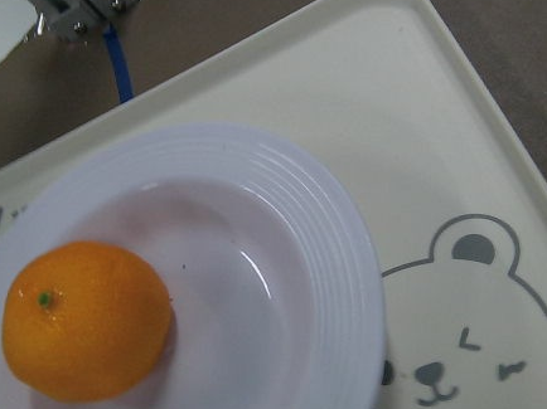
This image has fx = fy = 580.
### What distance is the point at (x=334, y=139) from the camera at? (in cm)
30

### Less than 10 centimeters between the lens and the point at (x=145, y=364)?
no

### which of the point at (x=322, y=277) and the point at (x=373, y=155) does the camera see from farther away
point at (x=373, y=155)

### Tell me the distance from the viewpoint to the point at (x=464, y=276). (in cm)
24

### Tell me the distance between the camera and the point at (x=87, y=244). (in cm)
24

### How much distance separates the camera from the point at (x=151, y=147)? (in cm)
27

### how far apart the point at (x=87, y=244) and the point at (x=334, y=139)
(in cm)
13

